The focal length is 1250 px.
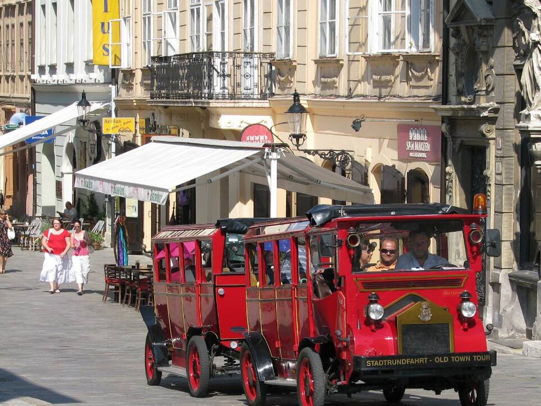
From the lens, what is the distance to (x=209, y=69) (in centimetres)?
2764

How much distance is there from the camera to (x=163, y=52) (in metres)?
34.1

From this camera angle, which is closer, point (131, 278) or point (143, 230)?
point (131, 278)

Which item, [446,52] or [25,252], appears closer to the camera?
[446,52]

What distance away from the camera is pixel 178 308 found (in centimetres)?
1441

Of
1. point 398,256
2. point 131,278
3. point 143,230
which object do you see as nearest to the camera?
point 398,256

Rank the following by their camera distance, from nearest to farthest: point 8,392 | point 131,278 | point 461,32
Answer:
point 8,392 → point 461,32 → point 131,278

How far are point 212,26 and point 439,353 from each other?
2171cm

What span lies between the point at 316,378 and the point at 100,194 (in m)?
31.0

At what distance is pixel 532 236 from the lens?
17541mm

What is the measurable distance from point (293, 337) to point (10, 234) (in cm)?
2030

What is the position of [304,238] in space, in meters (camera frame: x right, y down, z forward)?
(0.30, 0.31, 11.09)

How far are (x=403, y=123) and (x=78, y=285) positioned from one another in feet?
27.2

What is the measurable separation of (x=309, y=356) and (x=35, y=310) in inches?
527

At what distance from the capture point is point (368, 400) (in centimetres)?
1253

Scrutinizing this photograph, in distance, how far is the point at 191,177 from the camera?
61.6 feet

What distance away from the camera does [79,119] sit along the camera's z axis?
36798mm

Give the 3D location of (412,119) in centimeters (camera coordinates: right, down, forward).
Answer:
(240, -142, 2124)

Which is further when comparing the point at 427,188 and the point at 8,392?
the point at 427,188

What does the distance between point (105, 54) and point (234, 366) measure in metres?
24.9

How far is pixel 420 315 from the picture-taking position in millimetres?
10183

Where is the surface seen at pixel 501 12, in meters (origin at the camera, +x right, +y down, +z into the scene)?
(3.30, -2.71, 17.87)

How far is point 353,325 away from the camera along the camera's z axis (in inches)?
401
